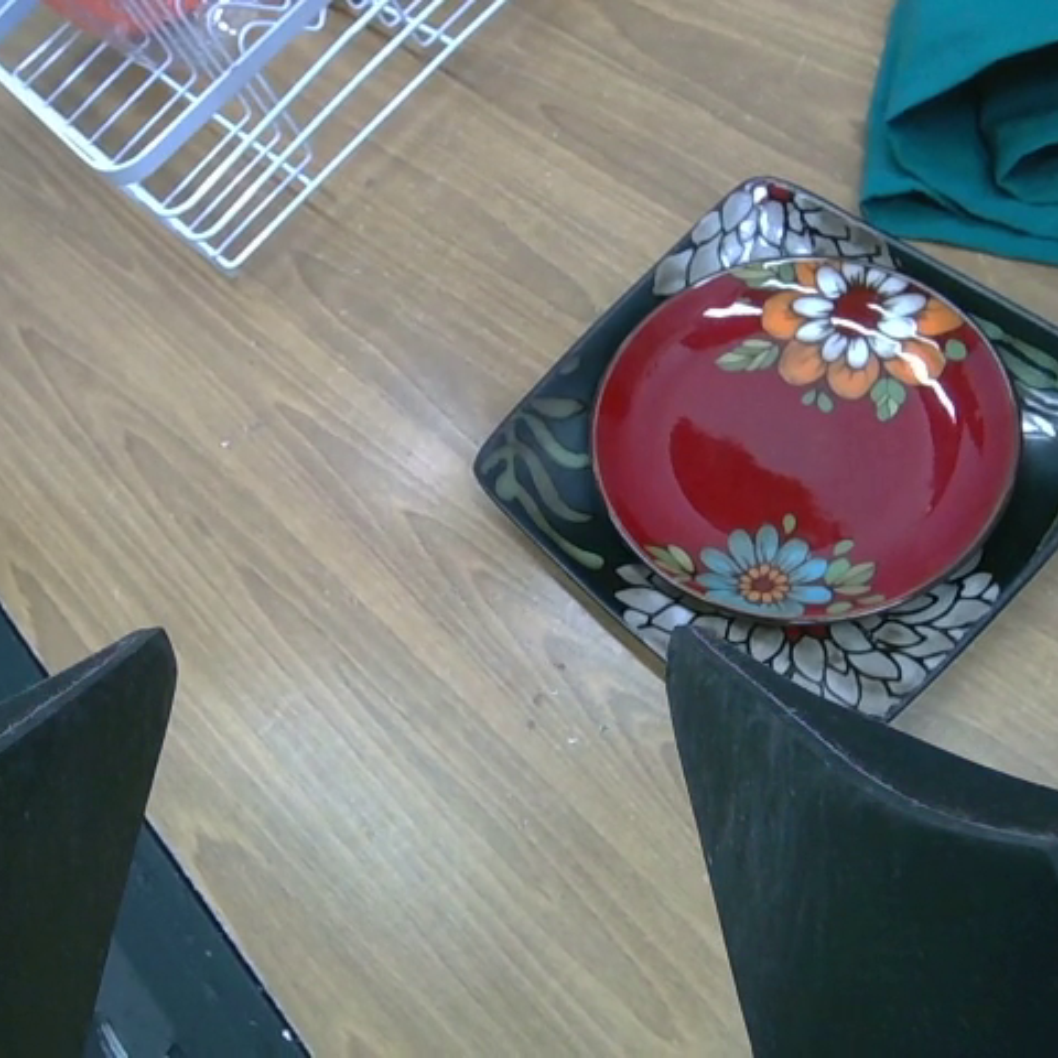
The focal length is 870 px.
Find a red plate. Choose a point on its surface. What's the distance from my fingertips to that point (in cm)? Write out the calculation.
Where the fingertips would meet: pixel (415, 648), depth: about 14.9 cm
Red plate: pixel (805, 430), depth: about 34.8 cm
Ahead = object depth - fingertip depth = 34.8 - 14.9 = 19.9 cm
Right of the fingertips: about 14.9 cm
Down from the fingertips: about -6.1 cm
Total distance = sqrt(ahead^2 + right^2 + down^2) = sqrt(19.9^2 + 14.9^2 + (-6.1)^2) = 25.6 cm
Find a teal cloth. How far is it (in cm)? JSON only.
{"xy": [1010, 104], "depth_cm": 35.7}
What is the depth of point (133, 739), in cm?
13.1
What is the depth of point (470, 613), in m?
0.382
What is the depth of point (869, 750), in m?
0.089
